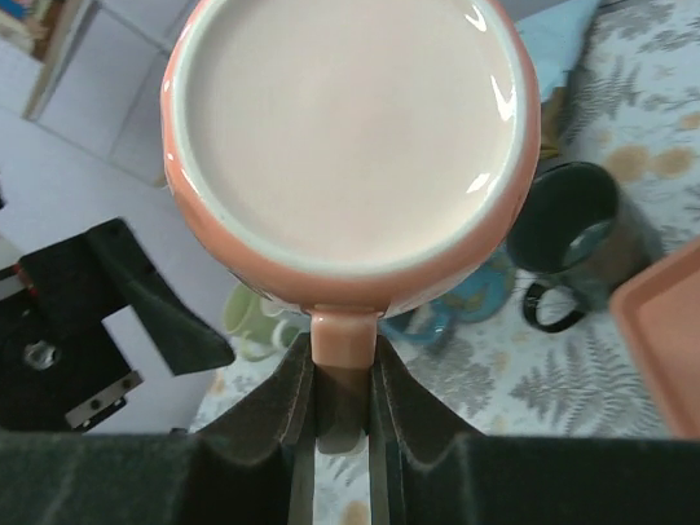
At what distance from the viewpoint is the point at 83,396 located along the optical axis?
0.277 metres

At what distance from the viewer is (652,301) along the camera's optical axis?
1.177ft

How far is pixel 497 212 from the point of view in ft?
0.317

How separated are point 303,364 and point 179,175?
4.8 centimetres

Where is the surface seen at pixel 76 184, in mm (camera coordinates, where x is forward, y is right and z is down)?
(792, -426, -122)

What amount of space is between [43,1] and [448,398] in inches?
22.79

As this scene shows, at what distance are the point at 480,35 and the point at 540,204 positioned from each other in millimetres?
333

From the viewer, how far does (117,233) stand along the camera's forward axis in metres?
0.293

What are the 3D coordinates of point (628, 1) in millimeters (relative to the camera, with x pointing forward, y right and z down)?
(522, 284, -266)

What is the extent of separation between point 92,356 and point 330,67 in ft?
0.835

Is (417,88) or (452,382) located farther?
(452,382)

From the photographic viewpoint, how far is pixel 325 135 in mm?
98

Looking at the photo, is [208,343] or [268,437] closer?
[268,437]

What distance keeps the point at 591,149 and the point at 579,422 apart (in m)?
0.252

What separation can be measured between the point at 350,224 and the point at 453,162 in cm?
2.3

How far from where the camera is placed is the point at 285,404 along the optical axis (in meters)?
0.091

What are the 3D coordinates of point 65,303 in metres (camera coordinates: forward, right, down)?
(0.276, -0.156, 0.022)

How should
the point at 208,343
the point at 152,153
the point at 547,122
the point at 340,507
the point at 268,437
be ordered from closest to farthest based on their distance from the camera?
1. the point at 268,437
2. the point at 208,343
3. the point at 547,122
4. the point at 340,507
5. the point at 152,153

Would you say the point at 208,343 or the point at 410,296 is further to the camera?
the point at 208,343

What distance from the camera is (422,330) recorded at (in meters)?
0.544

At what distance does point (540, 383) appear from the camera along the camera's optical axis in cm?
41.9

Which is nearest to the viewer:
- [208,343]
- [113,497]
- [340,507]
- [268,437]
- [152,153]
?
[113,497]

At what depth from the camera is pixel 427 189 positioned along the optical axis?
9.7cm
